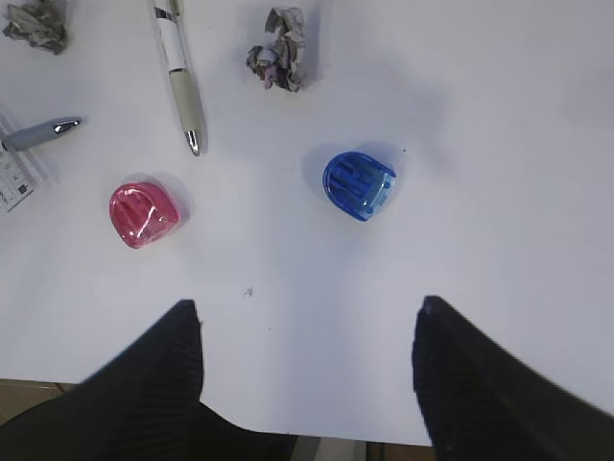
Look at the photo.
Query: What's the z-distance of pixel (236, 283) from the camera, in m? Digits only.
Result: 0.317
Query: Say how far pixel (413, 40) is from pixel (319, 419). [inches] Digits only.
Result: 9.8
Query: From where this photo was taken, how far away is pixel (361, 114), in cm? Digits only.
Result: 29.1
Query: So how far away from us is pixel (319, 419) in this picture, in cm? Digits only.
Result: 31.6
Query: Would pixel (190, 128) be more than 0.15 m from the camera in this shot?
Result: yes
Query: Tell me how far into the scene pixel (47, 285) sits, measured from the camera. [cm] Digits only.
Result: 34.1
